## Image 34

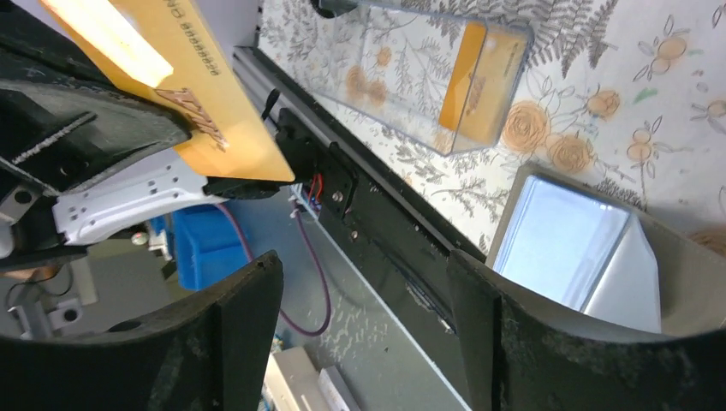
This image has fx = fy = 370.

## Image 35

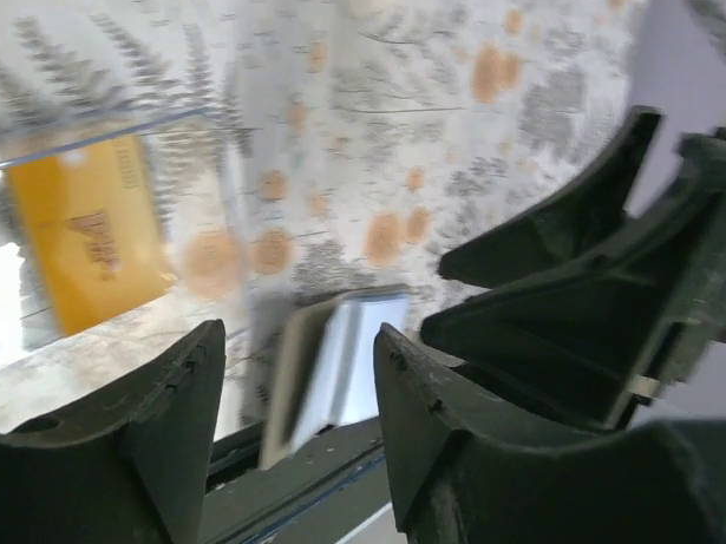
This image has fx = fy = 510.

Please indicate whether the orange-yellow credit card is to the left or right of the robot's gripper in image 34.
right
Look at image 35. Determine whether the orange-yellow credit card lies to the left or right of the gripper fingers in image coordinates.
left
